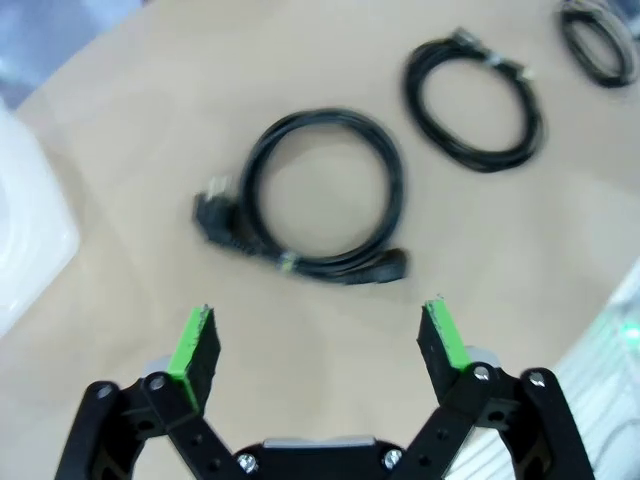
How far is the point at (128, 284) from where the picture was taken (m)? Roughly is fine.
About 0.30 m
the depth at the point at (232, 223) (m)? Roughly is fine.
About 0.30 m
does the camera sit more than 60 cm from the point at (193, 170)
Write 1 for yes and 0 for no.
0
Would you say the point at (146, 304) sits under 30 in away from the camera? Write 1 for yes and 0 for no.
1
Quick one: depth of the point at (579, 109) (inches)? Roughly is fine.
About 13 in
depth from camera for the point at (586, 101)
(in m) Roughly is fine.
About 0.34 m
